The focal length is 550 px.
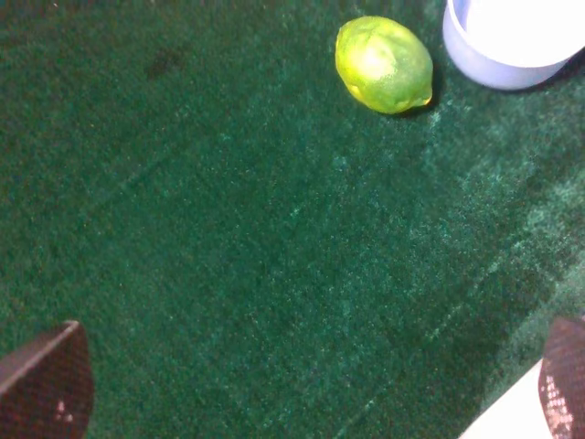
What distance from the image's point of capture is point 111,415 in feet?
1.38

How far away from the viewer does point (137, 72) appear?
0.49 m

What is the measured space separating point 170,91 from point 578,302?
368 millimetres

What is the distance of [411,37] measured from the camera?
425 mm

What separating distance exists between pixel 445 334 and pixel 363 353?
63 mm

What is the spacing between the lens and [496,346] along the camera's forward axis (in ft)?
1.36

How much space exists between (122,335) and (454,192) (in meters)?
0.28

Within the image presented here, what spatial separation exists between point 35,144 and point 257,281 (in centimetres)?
22.6

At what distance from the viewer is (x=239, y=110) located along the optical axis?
0.48m

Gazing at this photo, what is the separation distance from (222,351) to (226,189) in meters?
0.13

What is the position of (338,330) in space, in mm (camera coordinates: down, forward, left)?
(87, 426, -36)

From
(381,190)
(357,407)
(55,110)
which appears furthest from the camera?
(55,110)

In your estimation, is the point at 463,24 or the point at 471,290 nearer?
the point at 471,290

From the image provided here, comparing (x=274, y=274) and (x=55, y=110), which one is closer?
(x=274, y=274)

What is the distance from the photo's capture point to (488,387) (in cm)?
40.9

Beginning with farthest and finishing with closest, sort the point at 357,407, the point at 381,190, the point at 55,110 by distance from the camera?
the point at 55,110, the point at 381,190, the point at 357,407

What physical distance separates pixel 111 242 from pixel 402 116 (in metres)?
0.26

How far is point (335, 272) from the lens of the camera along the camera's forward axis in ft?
1.43

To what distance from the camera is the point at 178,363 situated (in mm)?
427

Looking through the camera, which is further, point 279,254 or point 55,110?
point 55,110

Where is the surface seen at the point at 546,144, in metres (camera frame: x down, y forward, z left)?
(-0.058, 0.451, -0.204)

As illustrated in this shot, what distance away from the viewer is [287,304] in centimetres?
43.3

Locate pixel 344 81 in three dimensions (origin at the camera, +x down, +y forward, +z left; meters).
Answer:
(-0.110, 0.454, -0.043)
